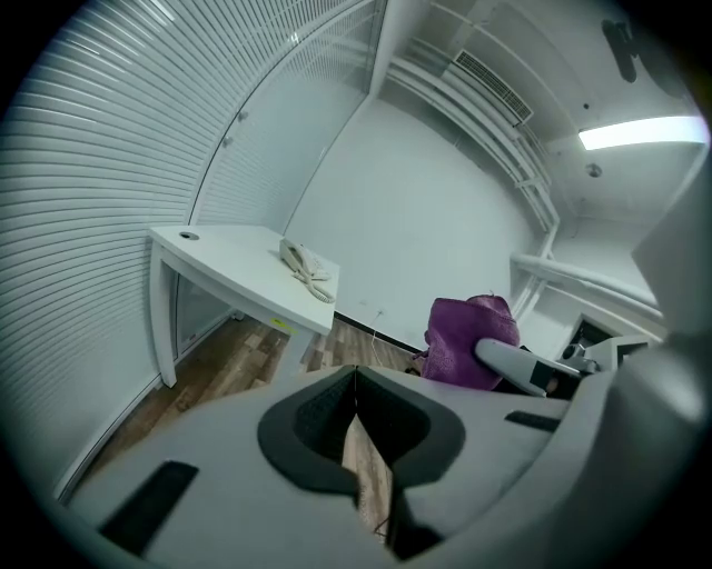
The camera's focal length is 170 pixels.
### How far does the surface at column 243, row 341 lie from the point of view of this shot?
111 centimeters.

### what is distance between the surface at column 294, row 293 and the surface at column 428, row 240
Best guess: 180 centimeters.

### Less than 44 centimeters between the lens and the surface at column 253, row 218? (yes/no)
No.

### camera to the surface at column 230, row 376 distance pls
The camera is 83 centimeters from the surface at column 230, row 376.

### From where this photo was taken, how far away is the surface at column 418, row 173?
The camera is 161 centimeters from the surface at column 418, row 173.

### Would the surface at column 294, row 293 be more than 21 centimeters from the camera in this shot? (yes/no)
Yes.

